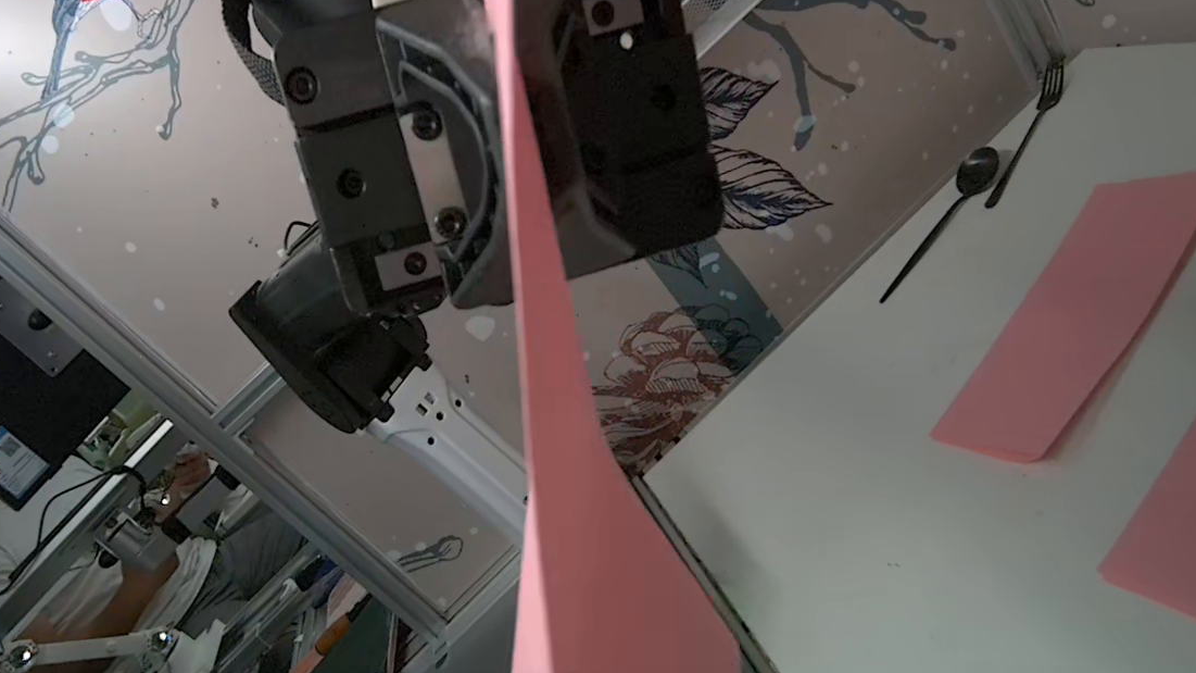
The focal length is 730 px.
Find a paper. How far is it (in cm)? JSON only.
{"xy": [1094, 297], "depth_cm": 61.6}
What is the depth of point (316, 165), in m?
0.178
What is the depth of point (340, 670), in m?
0.991
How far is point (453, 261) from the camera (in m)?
0.169
